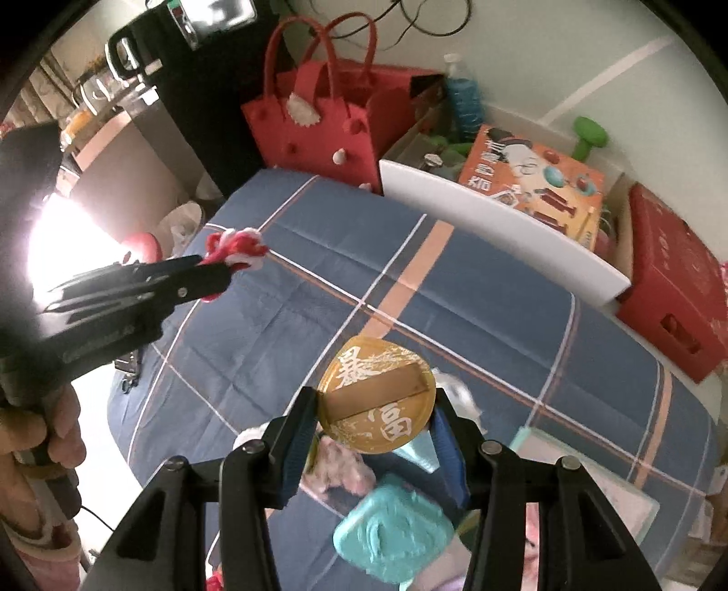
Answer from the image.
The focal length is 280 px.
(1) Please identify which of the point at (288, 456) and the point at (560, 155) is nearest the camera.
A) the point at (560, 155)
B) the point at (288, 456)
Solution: B
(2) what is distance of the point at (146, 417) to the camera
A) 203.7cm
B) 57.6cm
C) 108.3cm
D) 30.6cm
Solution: D
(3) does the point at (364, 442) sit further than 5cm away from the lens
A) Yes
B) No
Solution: A
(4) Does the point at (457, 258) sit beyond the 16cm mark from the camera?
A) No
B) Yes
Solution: B
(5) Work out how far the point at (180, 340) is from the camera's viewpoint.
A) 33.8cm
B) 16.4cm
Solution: A
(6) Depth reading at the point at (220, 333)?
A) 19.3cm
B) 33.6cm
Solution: B
